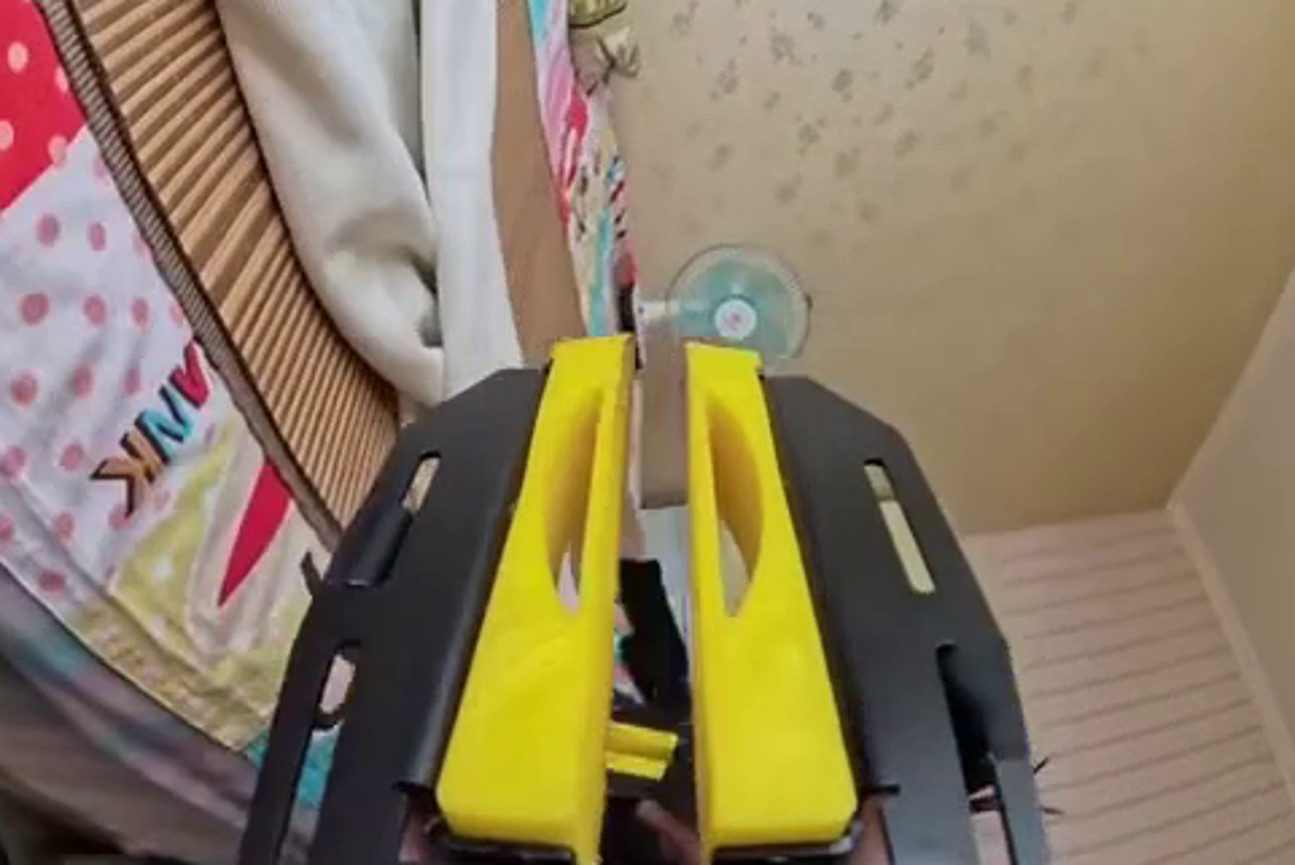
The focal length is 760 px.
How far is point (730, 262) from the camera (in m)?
2.067
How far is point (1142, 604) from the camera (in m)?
2.997
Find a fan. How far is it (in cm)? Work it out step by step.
Location: (733, 297)
Edges: (668, 288), (810, 319)
Size in the image = sqrt((810 - 668)^2 + (319 - 288)^2) = 145 px
Physical size: about 40.3 cm
Depth = focal length * physical size / size in the image = 760 * 40.3 / 145 = 211.2 cm
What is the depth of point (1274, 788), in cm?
234.3
